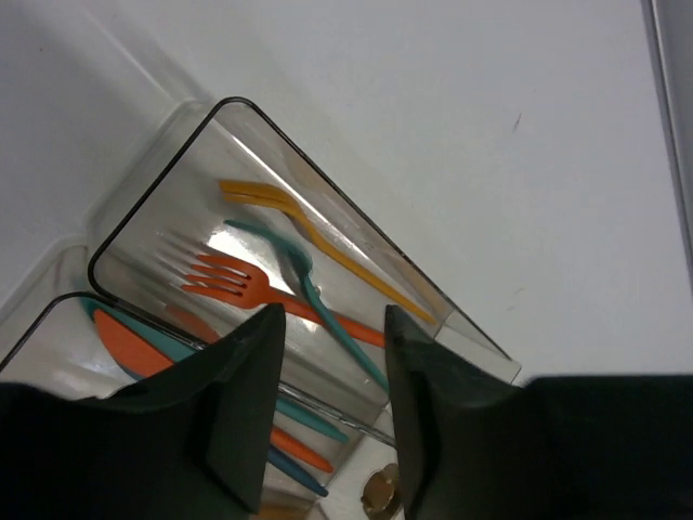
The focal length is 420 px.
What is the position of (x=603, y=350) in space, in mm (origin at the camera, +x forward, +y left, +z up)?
(457, -288, -97)

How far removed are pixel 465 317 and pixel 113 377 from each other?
0.230 m

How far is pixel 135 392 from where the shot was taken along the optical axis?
0.072 metres

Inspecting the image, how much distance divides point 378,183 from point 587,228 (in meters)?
0.238

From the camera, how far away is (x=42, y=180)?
16.0cm

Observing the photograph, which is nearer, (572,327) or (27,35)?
(27,35)

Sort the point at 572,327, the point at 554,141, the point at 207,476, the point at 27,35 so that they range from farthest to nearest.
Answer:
the point at 572,327, the point at 554,141, the point at 27,35, the point at 207,476

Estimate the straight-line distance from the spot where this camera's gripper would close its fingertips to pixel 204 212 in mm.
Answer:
85

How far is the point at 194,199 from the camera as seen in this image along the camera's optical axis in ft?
0.627

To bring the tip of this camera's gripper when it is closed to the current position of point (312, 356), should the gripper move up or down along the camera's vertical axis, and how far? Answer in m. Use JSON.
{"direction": "down", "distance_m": 0.040}

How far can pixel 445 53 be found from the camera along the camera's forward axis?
9.52 inches

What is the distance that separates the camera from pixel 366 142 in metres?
0.230

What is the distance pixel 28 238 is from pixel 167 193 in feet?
0.180

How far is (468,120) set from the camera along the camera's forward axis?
0.867 feet

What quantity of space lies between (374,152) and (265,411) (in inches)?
6.43

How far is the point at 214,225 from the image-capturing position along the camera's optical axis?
0.199 meters

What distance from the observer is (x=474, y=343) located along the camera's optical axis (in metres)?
0.287

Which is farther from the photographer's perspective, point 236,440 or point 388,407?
point 388,407

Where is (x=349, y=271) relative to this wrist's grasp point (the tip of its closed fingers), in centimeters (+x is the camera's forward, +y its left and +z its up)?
(9.8, -0.8, 1.2)

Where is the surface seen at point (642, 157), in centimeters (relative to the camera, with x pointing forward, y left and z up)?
(38.8, -28.2, 10.0)

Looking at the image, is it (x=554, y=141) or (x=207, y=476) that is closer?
(x=207, y=476)

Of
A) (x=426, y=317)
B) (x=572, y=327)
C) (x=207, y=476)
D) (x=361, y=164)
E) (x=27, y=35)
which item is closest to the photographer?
(x=207, y=476)

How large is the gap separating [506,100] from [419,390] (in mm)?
259

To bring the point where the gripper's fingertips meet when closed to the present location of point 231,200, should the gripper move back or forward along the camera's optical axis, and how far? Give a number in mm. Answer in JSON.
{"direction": "forward", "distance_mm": 51}

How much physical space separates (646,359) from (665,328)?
0.049m

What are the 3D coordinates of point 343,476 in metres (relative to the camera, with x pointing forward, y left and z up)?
(0.287, 0.001, -0.147)

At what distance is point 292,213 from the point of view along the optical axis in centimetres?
21.9
